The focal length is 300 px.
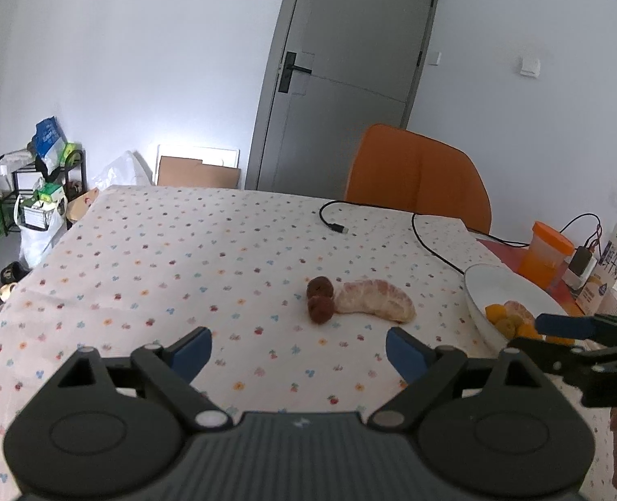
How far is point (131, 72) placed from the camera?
1.20 meters

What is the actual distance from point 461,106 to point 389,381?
1464 mm

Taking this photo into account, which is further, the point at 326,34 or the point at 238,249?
the point at 326,34

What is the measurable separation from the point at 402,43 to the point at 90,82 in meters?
1.79

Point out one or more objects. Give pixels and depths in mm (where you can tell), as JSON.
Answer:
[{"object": "orange chair", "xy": [418, 175], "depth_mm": 783}, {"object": "orange-lidded jar", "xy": [548, 252], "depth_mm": 429}, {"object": "peeled pomelo wedge", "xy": [375, 299], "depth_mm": 291}, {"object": "black cable", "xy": [336, 225]}]

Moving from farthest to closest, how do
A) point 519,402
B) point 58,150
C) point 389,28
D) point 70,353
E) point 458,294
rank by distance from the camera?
1. point 389,28
2. point 58,150
3. point 458,294
4. point 70,353
5. point 519,402

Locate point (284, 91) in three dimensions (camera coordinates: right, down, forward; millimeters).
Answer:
(-121, -850, 1449)

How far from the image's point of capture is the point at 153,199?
1.312 ft

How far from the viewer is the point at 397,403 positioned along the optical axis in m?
0.06

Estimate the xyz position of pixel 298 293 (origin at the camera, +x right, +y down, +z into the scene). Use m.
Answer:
(-0.010, 0.041, 0.292)

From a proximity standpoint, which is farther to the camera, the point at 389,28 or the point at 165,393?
the point at 389,28

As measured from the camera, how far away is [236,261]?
313 millimetres

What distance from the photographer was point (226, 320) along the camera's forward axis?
0.24m

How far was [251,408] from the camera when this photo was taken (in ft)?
0.57

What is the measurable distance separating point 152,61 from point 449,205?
1555 millimetres

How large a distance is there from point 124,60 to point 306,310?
66.84 inches

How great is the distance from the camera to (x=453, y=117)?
50.63 inches

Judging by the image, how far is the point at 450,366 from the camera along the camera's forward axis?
0.272ft
